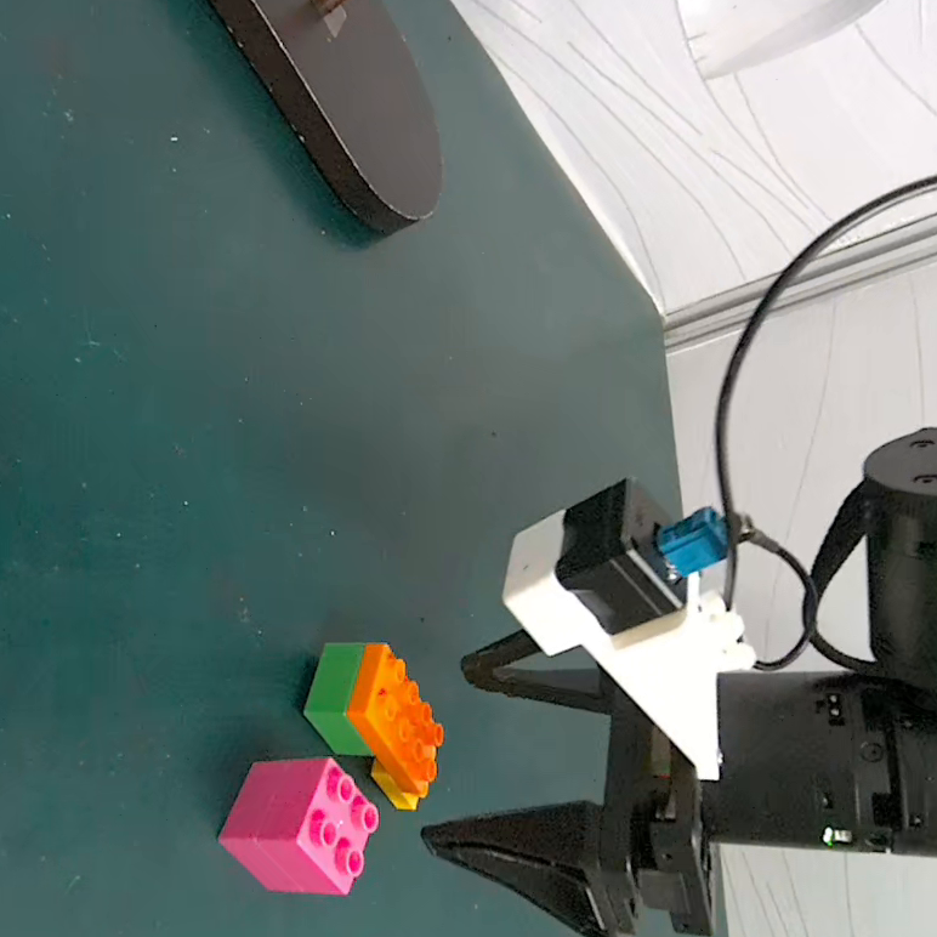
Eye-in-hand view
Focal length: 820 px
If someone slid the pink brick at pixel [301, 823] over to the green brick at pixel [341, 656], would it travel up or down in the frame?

Up

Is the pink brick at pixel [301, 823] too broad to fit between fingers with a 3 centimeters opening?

Yes

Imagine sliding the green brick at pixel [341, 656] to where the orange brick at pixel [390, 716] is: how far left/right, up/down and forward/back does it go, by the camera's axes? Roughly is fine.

Right by 2 centimeters, then down by 2 centimeters, then back by 1 centimeter

